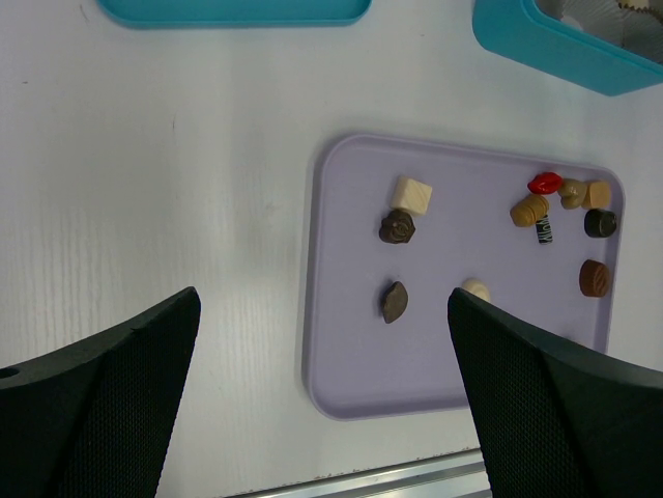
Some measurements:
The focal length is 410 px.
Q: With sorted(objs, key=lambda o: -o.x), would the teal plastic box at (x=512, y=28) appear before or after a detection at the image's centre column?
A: before
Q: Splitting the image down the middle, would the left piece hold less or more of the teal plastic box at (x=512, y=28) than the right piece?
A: less
